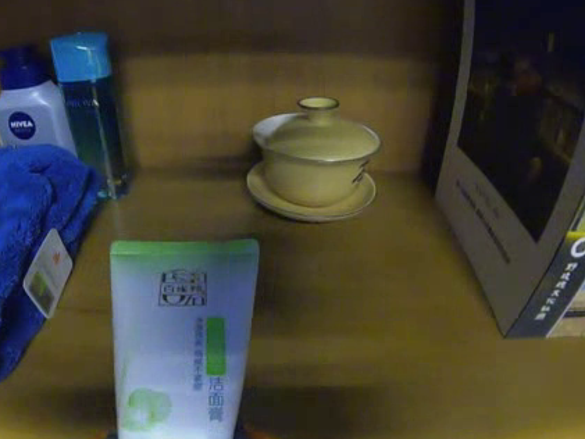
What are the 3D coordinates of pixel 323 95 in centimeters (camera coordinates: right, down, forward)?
(3.6, -14.3, 44.6)

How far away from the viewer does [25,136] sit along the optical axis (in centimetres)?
35.2

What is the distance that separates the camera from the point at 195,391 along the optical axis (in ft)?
0.342

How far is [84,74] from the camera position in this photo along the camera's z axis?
334 millimetres

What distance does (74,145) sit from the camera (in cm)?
37.7

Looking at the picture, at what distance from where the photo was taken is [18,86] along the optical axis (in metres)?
0.331

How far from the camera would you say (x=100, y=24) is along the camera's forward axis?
14.44 inches

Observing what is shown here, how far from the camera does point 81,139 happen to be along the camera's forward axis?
0.373m

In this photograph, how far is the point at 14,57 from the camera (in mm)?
320

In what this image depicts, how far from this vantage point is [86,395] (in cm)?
24.8

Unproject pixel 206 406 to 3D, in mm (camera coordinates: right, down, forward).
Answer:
(-20, 54, 104)
